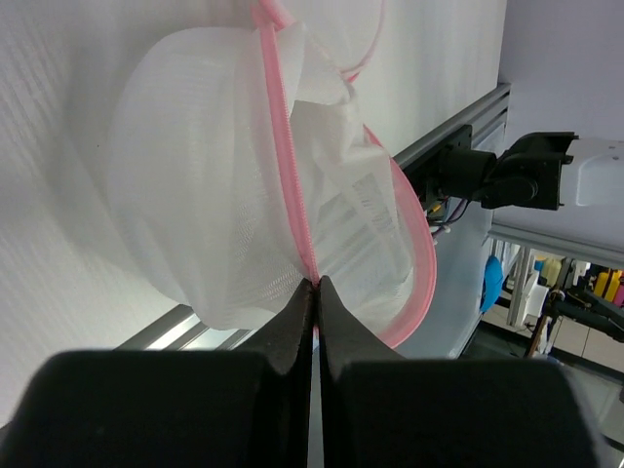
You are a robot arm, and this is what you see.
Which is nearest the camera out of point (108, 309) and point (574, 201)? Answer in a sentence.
Of the two, point (108, 309) and point (574, 201), the one nearest the camera is point (108, 309).

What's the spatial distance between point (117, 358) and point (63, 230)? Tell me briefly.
The distance from point (117, 358) to point (63, 230) is 0.176 metres.

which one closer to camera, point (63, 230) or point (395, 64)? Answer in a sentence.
The nearer to the camera, of point (63, 230) and point (395, 64), is point (63, 230).

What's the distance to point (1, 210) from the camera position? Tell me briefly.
The image puts point (1, 210) at a depth of 0.158 metres.

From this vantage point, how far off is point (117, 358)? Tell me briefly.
Along the camera's viewing axis, point (117, 358) is 0.035 metres out.

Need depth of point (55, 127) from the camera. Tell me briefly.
The image puts point (55, 127) at a depth of 0.165 metres.

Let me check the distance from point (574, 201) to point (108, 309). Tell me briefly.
Between point (574, 201) and point (108, 309), the distance is 0.425 metres.

